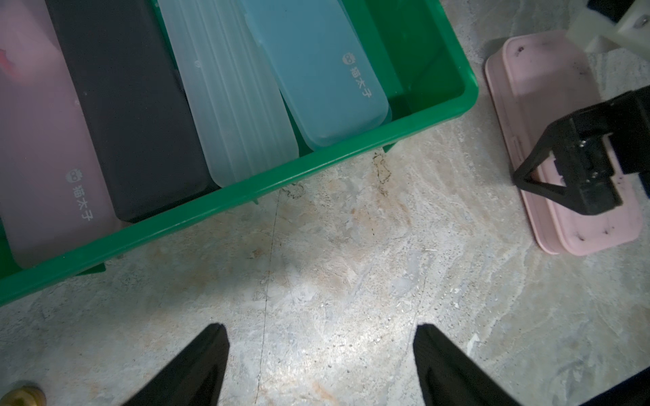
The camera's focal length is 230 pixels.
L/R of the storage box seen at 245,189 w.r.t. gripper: left
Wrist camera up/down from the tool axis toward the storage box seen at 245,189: up
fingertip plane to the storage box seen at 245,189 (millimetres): 71
